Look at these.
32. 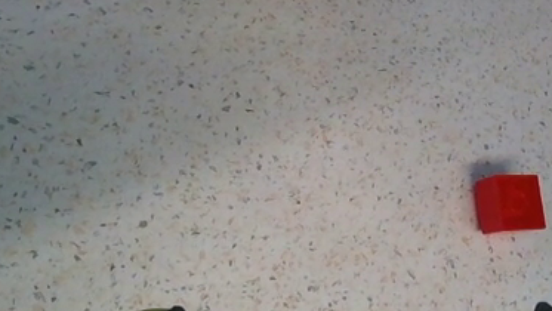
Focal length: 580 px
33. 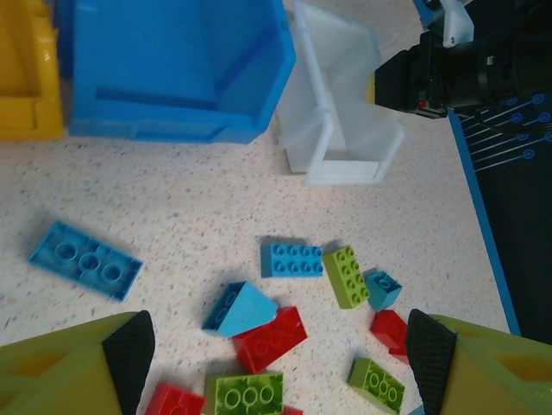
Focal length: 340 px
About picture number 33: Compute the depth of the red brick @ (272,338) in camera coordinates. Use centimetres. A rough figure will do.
29 centimetres
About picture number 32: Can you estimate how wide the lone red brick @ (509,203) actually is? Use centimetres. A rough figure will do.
4 centimetres
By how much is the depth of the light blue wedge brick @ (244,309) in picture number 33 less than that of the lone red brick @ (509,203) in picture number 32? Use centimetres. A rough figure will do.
5 centimetres
